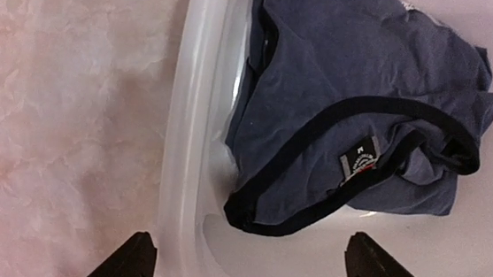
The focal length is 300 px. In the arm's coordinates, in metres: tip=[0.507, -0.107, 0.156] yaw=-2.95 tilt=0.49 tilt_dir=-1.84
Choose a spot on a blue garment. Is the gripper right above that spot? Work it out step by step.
Blue garment: at (366, 108)
Going straight down, the gripper lands at: (206, 158)
Error right in the image ≈ 0.135 m
Error up in the image ≈ 0.042 m
Image right, in the arm's axes = (cos(yaw), sin(yaw)) = (cos(-2.95), sin(-2.95)) = (-0.982, -0.190)
Image up, in the arm's axes = (-sin(yaw), cos(yaw)) = (0.190, -0.982)
Move = error right × image right + error up × image up = 0.135 × (-0.982, -0.190) + 0.042 × (0.190, -0.982) = (-0.125, -0.067) m
New position = tip + move = (0.507, -0.107) + (-0.125, -0.067) = (0.382, -0.174) m
Length of the move = √((-0.125)² + (-0.067)²) = 0.142 m
Lined up (within 0.02 m)? 0.142 ≥ 0.02, so no
